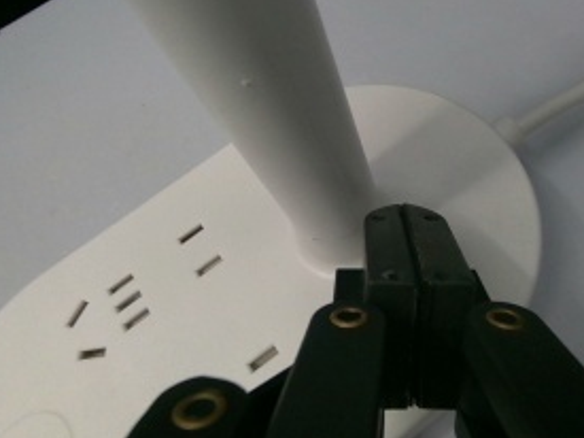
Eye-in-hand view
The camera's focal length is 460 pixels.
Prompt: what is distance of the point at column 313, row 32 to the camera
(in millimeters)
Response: 67 mm

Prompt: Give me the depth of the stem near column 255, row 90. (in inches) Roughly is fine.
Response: 3 in

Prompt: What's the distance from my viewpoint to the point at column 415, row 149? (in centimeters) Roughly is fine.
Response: 13 cm

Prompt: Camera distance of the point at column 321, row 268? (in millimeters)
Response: 122 mm

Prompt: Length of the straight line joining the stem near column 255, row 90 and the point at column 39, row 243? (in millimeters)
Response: 169 mm

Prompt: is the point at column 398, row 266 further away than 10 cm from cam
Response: no

